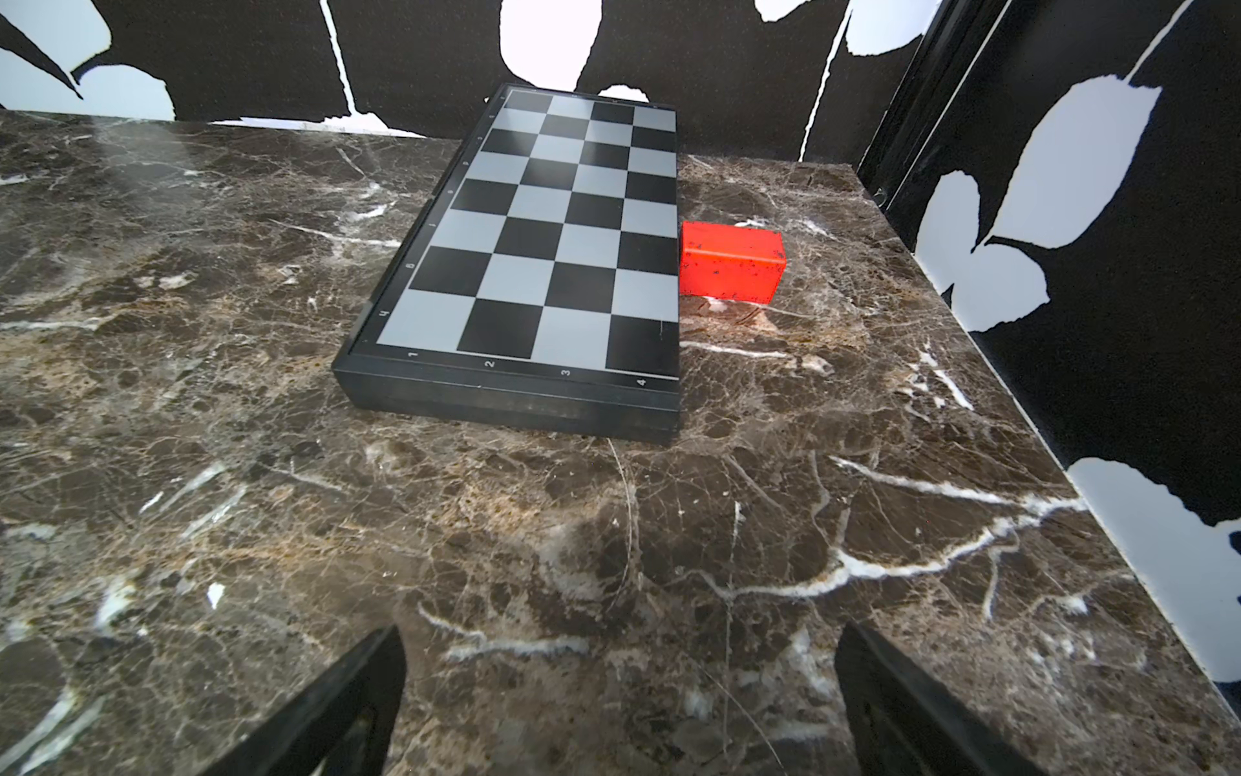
> If I'm looking through this camera, how far away is the small red block seen at <731, 258> in inches?
9.5 inches
> How long is the small red block seen at <731, 258> in actual size in inches?
2.3 inches
> distance camera the flat black-and-grey checkerboard box seen at <538, 249>
Give it in inches.
9.0 inches
